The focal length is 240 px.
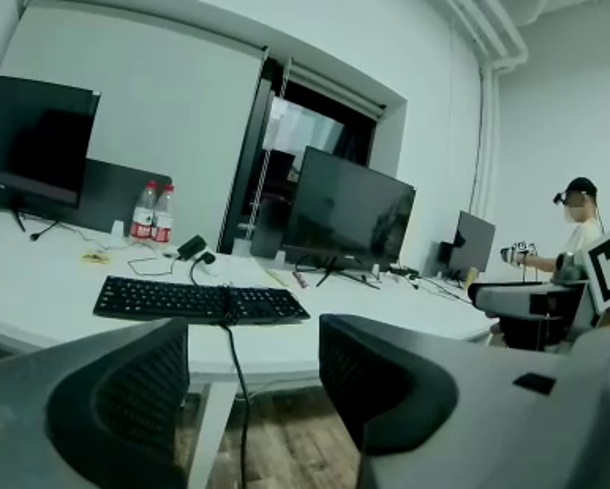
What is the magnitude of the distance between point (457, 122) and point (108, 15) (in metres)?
2.26

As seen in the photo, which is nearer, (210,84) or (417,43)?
(210,84)

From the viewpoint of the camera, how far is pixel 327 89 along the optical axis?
116.3 centimetres

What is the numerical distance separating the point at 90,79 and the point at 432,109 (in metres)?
1.91

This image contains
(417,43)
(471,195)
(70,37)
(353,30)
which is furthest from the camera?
(471,195)

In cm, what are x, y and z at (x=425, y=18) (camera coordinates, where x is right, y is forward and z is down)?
(98.6, 123.3, -154.8)

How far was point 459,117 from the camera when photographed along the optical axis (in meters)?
1.57

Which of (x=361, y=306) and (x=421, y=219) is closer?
(x=361, y=306)

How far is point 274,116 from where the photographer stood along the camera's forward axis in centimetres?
115.3

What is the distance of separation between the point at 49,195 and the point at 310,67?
1.28 m

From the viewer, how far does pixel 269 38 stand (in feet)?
2.74

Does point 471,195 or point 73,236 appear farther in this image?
point 471,195

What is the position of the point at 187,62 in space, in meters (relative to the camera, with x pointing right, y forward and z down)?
(-0.480, 0.752, -0.782)

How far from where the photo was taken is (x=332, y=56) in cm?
93.5

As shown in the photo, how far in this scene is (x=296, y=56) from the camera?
3.138ft

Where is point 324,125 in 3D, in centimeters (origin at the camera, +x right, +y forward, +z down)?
(14.2, 134.7, -70.9)

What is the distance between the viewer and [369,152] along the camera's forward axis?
146.5 centimetres

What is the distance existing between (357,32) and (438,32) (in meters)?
0.95

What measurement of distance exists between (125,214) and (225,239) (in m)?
0.51

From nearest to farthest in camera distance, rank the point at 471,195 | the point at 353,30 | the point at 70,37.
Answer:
the point at 70,37, the point at 353,30, the point at 471,195

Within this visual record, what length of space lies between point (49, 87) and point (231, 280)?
2.620ft

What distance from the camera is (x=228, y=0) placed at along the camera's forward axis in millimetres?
637

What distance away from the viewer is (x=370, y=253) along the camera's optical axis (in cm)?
101.2
